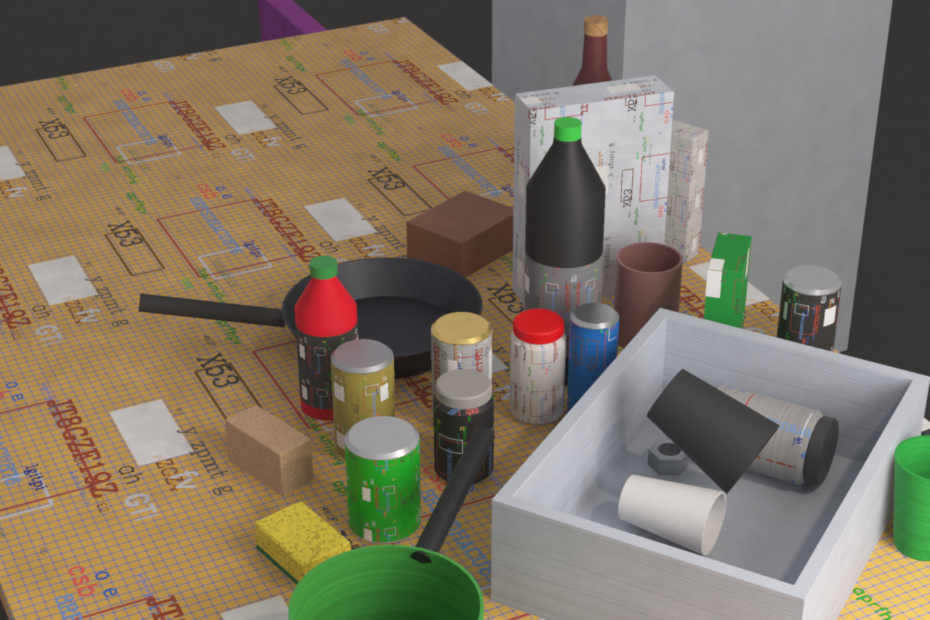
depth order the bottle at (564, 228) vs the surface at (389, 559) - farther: the bottle at (564, 228)
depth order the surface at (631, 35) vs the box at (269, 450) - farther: the surface at (631, 35)
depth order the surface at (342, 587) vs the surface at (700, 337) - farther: the surface at (700, 337)
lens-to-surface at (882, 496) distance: 1.7 m
